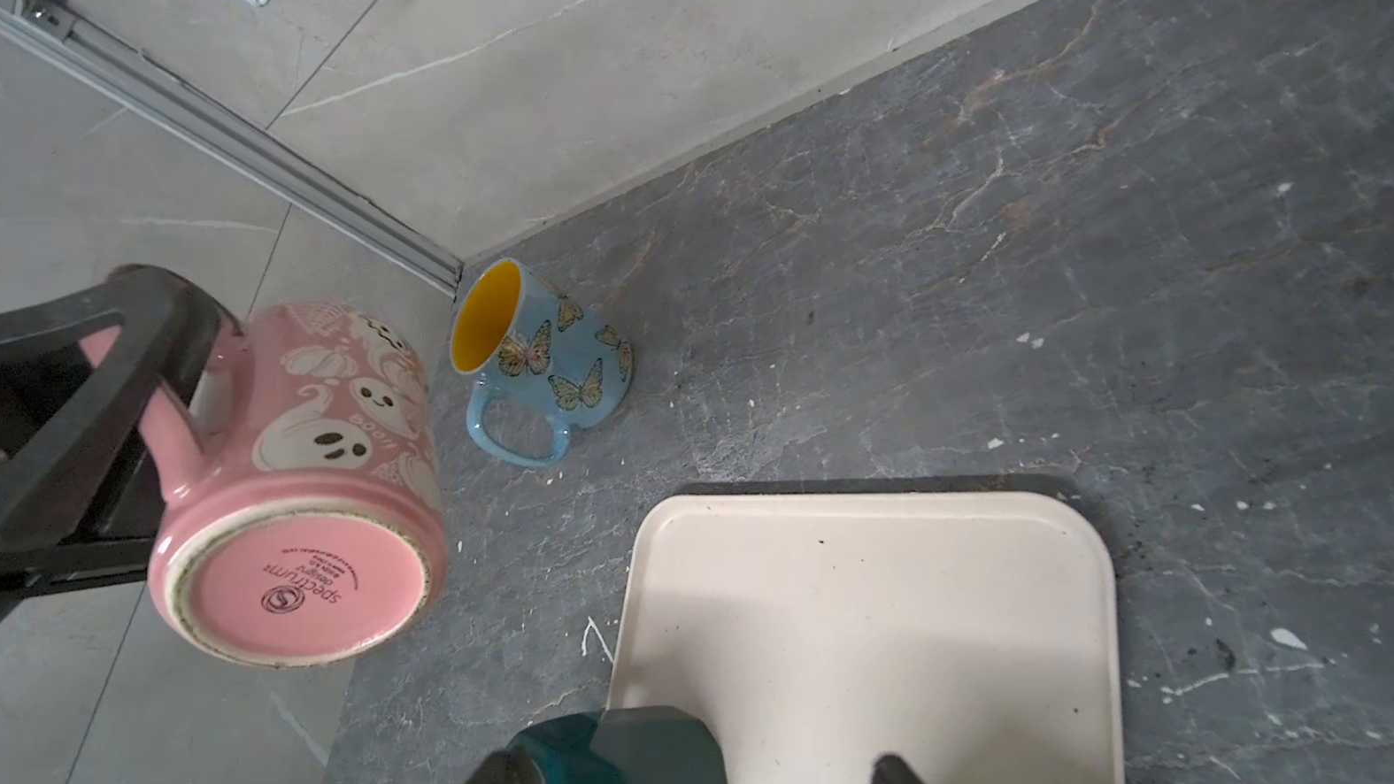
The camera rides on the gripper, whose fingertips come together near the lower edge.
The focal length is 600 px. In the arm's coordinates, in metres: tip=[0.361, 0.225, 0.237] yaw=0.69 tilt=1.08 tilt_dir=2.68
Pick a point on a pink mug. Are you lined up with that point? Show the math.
Pink mug: pixel (314, 479)
Going straight down, the gripper lands at: (1005, 763)
Offset right in the image ≈ -0.133 m
Offset up in the image ≈ 0.077 m
Image right, in the arm's axes = (cos(yaw), sin(yaw)) = (cos(0.69), sin(0.69)) = (0.771, 0.637)
Image up, in the arm's axes = (-sin(yaw), cos(yaw)) = (-0.637, 0.771)
Move = offset right · image right + offset up · image up = -0.133 · (0.771, 0.637) + 0.077 · (-0.637, 0.771) = (-0.152, -0.025) m
New position = tip + move = (0.361, 0.225) + (-0.152, -0.025) = (0.209, 0.200) m
Length of the move = √((-0.152)² + (-0.025)²) = 0.154 m
Lined up (within 0.02 m)? 0.154 ≥ 0.02, so no
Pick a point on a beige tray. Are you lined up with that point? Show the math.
Beige tray: pixel (874, 606)
Going straight down, the gripper lands at: (1005, 763)
Offset right in the image ≈ -0.048 m
Offset up in the image ≈ 0.068 m
Image right, in the arm's axes = (cos(yaw), sin(yaw)) = (cos(0.69), sin(0.69)) = (0.771, 0.637)
Image up, in the arm's axes = (-sin(yaw), cos(yaw)) = (-0.637, 0.771)
Move = offset right · image right + offset up · image up = -0.048 · (0.771, 0.637) + 0.068 · (-0.637, 0.771) = (-0.080, 0.022) m
New position = tip + move = (0.361, 0.225) + (-0.080, 0.022) = (0.281, 0.247) m
Length of the move = √((-0.080)² + 0.022²) = 0.083 m
Lined up (within 0.02 m)? 0.083 ≥ 0.02, so no
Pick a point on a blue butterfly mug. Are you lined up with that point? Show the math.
Blue butterfly mug: pixel (563, 357)
Going straight down, the gripper lands at: (1005, 763)
Offset right in the image ≈ -0.225 m
Offset up in the image ≈ 0.246 m
Image right, in the arm's axes = (cos(yaw), sin(yaw)) = (cos(0.69), sin(0.69)) = (0.771, 0.637)
Image up, in the arm's axes = (-sin(yaw), cos(yaw)) = (-0.637, 0.771)
Move = offset right · image right + offset up · image up = -0.225 · (0.771, 0.637) + 0.246 · (-0.637, 0.771) = (-0.330, 0.046) m
New position = tip + move = (0.361, 0.225) + (-0.330, 0.046) = (0.031, 0.271) m
Length of the move = √((-0.330)² + 0.046²) = 0.333 m
Lined up (within 0.02 m)? 0.333 ≥ 0.02, so no
